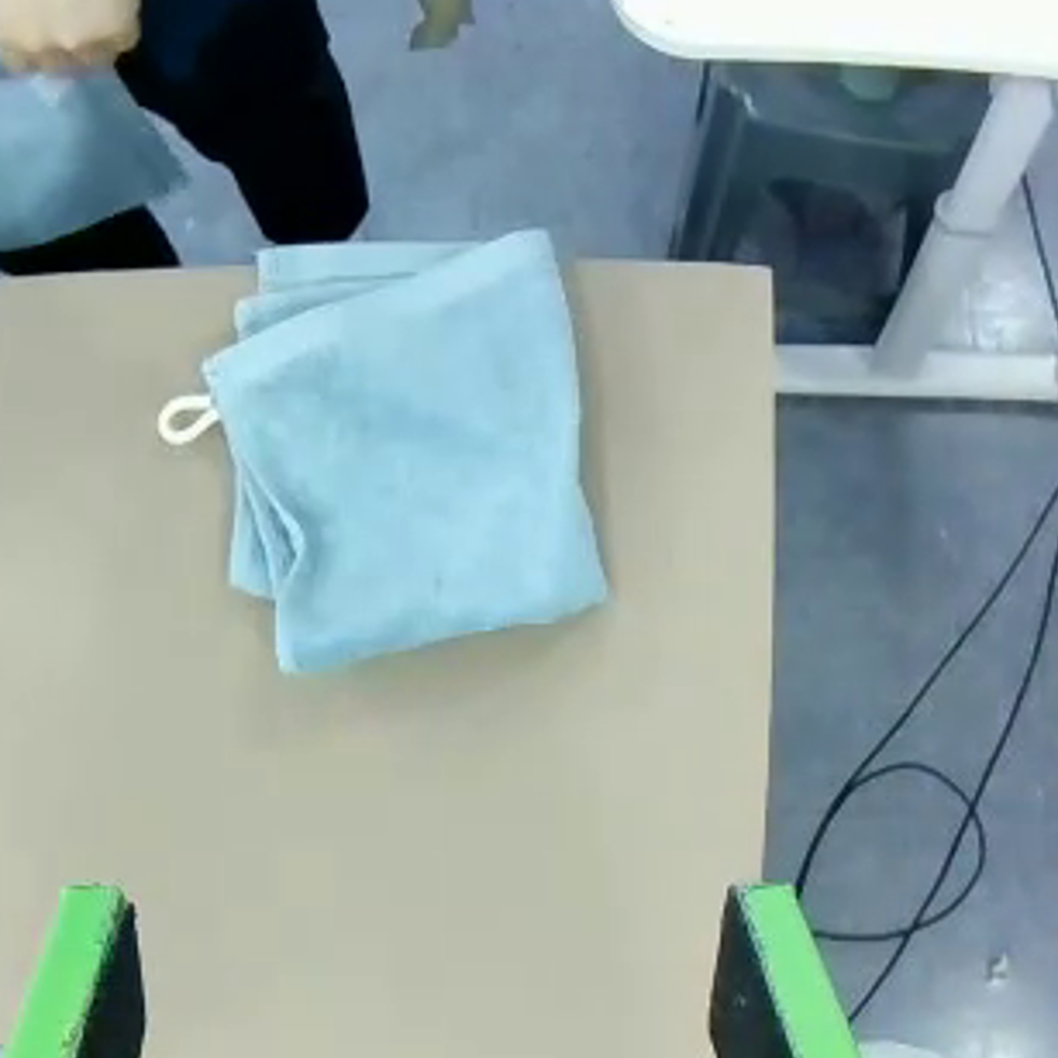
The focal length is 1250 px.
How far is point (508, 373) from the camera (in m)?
0.57
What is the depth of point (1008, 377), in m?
1.36
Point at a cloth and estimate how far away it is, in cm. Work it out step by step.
Position in the image: (394, 387)
Edge pixels: (234, 469), (576, 422)
Apparent size = sqrt((576 - 234)**2 + (469 - 422)**2) = 345 px
Physical size ~ 16.3 cm
Depth = focal length * physical size / apparent size = 1250 * 16.3 / 345 = 59.1 cm
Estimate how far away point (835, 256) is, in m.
1.42
